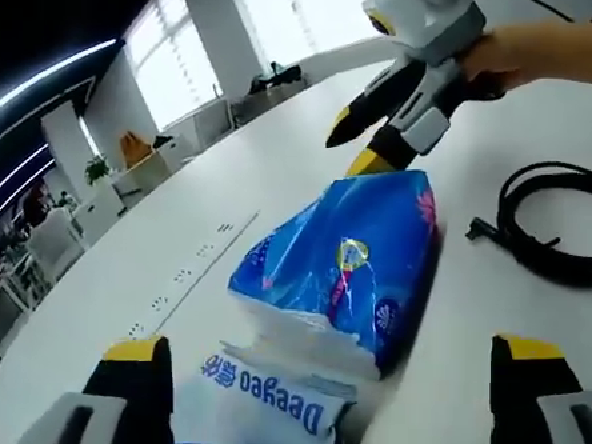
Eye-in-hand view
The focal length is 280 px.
Please estimate how far the point at [531, 283] lies from the blue pack at [342, 268].
a) 11.9 cm b) 5.8 cm c) 2.8 cm
Answer:
a
The point at [148, 348] from the point at [140, 51], distance?
a) 930.4 cm b) 465.3 cm c) 1860.5 cm d) 3720.2 cm
Answer:
b
Distance of the blue pack at [342, 268] from the lens?
a) 1.4 cm b) 6.7 cm c) 14.4 cm d) 3.1 cm
Answer:
c
